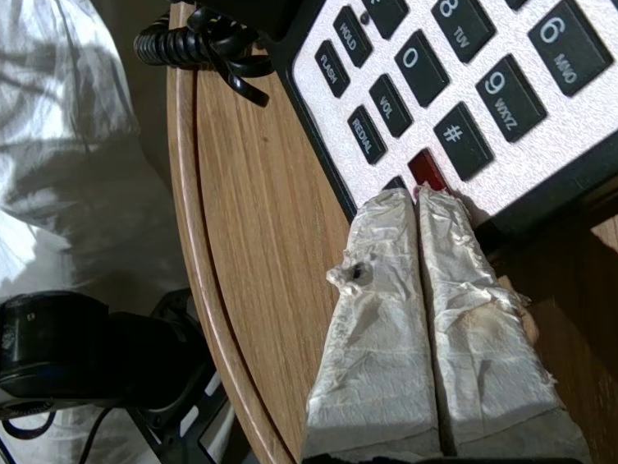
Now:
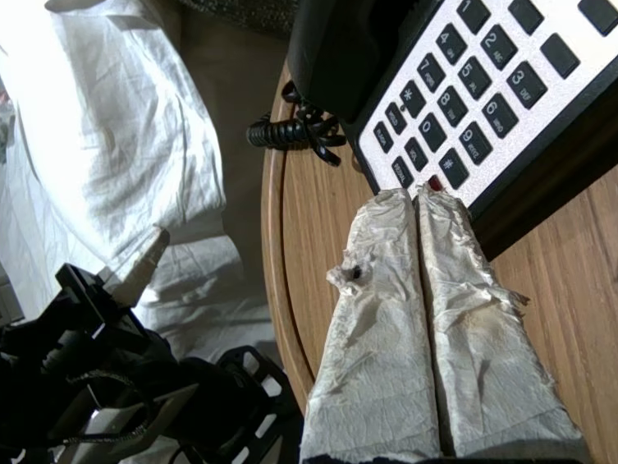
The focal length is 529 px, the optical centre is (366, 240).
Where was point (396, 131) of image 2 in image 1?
[355, 61]
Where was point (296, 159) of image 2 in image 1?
[211, 85]
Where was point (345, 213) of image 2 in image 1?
[284, 172]
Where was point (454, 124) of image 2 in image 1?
[466, 57]
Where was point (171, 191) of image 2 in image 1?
[65, 115]
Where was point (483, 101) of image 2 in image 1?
[532, 13]
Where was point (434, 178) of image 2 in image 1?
[425, 155]
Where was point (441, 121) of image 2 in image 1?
[438, 50]
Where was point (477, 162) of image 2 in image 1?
[510, 138]
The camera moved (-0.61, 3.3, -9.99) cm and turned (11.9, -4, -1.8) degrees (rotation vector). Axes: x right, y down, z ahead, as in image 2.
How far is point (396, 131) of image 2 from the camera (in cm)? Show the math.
In image 1: (355, 61)
Lens distortion: small
Corrected for the turn = (355, 61) rotated by (-11.9, 4, 1.8) degrees = (395, 177)
Shift in y = 177 - 131 = 46 px
Pixels from centre = 177 - 240 = -63 px
Depth = (focal length * move down - pixels from centre * move ahead) / shift = (529 * 3.3 - (-63) * (-9.99)) / 46 = (1745.7 - 629.37) / 46 = 1116.33 / 46 = 24.3 cm
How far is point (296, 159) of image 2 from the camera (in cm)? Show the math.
In image 1: (211, 85)
Lens distortion: small
Corrected for the turn = (211, 85) rotated by (-11.9, 4, 1.8) degrees = (258, 197)
Shift in x = 258 - 296 = -38 px
Pixels from centre = 258 - 366 = -108 px
Depth = (focal length * move right - pixels from centre * move ahead) / shift = (529 * (-0.61) - (-108) * (-9.99)) / (-38) = (-322.69 - 1078.92) / (-38) = -1401.61 / (-38) = 36.9 cm
